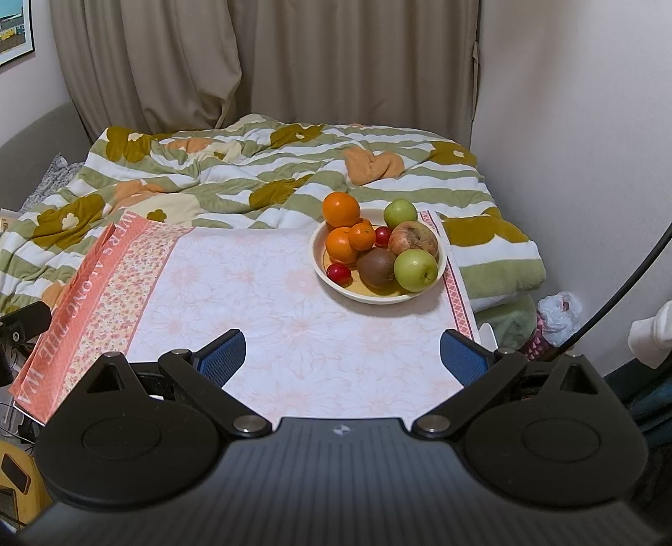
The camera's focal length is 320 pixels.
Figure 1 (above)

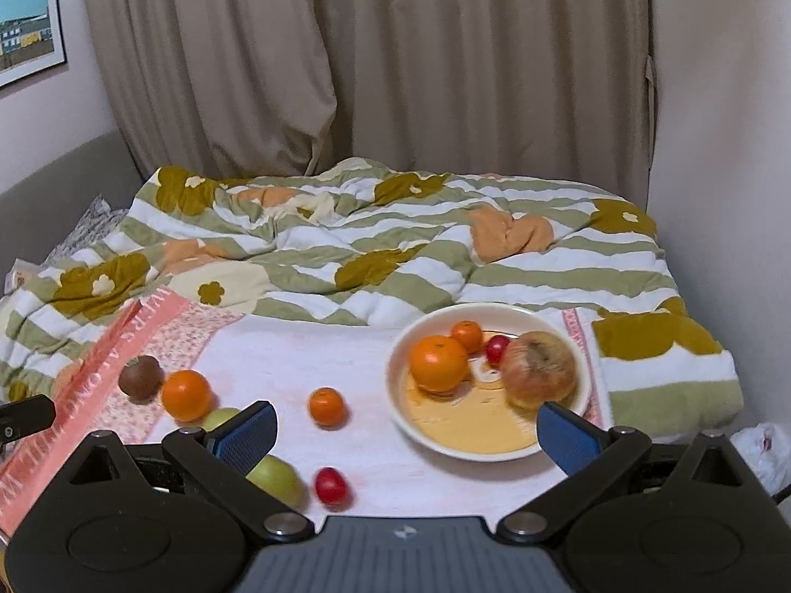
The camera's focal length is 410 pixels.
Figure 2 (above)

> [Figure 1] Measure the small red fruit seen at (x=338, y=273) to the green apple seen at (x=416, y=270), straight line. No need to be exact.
4 inches
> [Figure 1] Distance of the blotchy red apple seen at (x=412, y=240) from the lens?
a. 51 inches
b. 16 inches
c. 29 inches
b.
